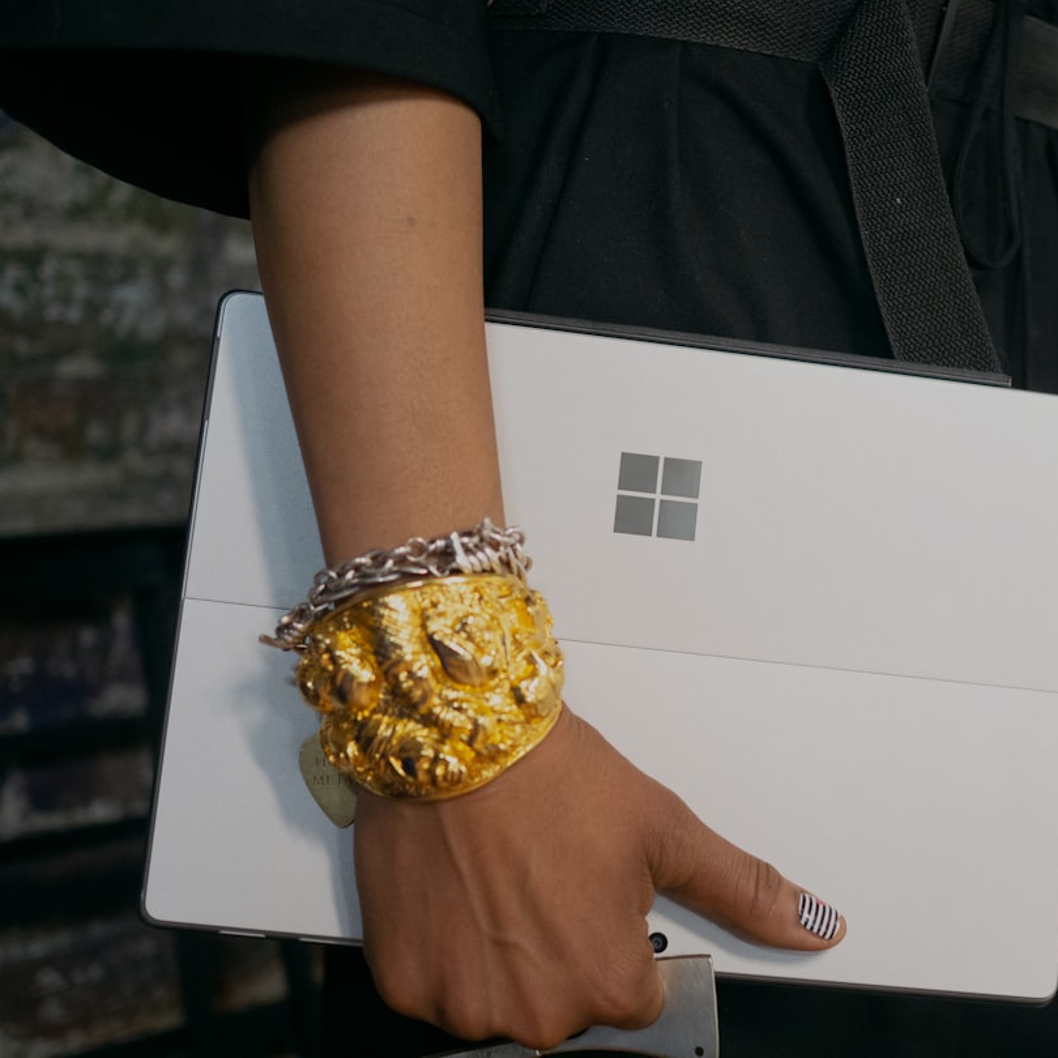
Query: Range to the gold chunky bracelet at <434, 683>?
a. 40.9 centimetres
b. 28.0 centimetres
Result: a. 40.9 centimetres
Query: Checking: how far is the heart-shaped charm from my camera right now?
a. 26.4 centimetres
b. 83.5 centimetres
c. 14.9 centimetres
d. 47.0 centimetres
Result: d. 47.0 centimetres
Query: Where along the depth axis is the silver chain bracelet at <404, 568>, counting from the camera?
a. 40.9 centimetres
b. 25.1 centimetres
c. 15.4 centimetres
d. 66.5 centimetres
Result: a. 40.9 centimetres
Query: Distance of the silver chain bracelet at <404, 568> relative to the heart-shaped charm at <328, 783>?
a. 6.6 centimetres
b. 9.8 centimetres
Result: b. 9.8 centimetres
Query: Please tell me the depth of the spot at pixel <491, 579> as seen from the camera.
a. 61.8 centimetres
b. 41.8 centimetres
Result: b. 41.8 centimetres
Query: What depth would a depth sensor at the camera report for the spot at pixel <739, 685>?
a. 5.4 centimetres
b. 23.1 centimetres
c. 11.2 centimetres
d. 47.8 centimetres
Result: d. 47.8 centimetres
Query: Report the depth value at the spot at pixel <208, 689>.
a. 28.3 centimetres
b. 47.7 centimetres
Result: b. 47.7 centimetres
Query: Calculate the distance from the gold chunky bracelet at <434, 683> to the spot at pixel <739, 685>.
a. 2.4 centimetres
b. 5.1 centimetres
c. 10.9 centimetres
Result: c. 10.9 centimetres
